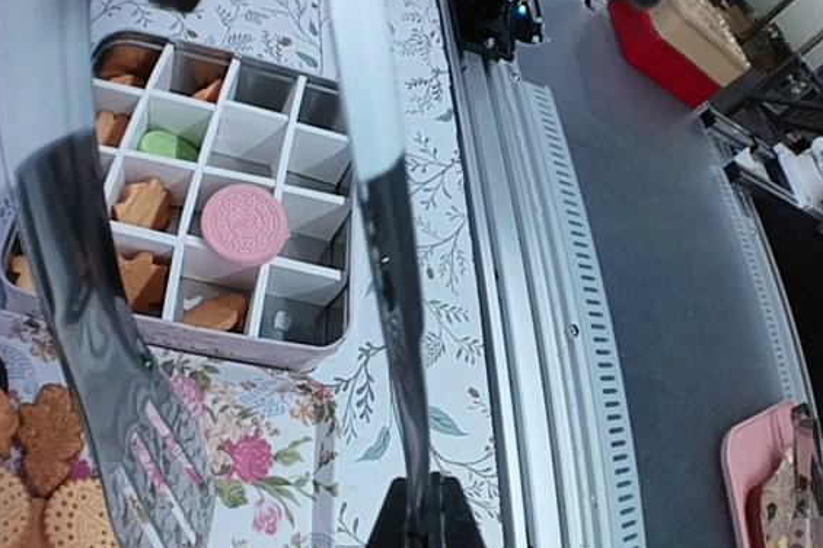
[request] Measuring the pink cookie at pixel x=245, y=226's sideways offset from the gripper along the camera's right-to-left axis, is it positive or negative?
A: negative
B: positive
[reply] B
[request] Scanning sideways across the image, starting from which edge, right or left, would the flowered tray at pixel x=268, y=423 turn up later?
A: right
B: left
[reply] A
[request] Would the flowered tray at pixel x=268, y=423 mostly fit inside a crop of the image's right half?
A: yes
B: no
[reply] B
